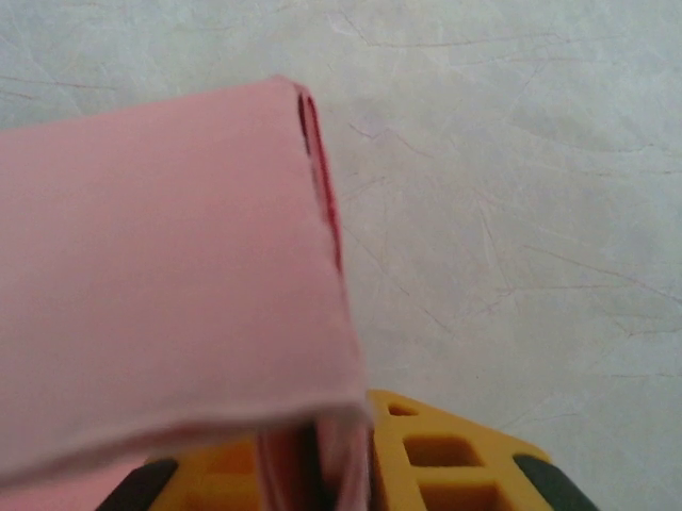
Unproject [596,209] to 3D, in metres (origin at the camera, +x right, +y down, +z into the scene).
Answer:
(0.091, -0.017, 0.146)

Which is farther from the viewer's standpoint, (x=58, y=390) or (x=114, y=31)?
(x=114, y=31)

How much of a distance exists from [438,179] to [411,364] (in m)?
0.064

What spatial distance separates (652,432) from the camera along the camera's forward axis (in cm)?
12.7

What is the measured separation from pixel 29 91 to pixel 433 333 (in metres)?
0.165

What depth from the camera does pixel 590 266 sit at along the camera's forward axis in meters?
0.140

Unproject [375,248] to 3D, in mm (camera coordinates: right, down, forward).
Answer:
(13, -3, 139)

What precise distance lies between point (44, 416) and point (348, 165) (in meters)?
0.112

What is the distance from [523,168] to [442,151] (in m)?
0.030

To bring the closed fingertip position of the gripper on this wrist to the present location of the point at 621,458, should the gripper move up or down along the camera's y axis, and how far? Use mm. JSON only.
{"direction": "down", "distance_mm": 26}

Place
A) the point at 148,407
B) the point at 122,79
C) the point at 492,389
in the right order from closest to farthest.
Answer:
the point at 148,407, the point at 492,389, the point at 122,79

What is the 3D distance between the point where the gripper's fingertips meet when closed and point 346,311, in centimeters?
4.3

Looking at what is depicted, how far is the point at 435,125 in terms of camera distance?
152 mm

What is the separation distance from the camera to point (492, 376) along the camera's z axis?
0.425 feet

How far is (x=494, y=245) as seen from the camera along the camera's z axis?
14.1 centimetres

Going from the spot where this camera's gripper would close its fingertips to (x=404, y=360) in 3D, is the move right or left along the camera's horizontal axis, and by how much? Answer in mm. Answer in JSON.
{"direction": "right", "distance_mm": 20}

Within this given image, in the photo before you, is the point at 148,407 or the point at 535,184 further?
the point at 535,184

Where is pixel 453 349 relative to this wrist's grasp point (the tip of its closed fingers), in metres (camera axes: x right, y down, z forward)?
(0.035, -0.006, 0.038)

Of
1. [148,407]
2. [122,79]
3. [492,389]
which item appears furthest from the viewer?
[122,79]

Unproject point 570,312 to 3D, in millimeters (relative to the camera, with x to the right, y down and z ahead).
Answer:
(77, 18, 136)

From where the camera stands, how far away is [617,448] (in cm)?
12.5

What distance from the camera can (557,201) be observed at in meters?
0.146

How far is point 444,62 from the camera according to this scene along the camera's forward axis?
15.9 centimetres

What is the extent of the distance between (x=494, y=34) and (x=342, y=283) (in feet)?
0.384

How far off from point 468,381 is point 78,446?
0.106 metres

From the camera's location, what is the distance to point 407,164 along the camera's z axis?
14.7cm
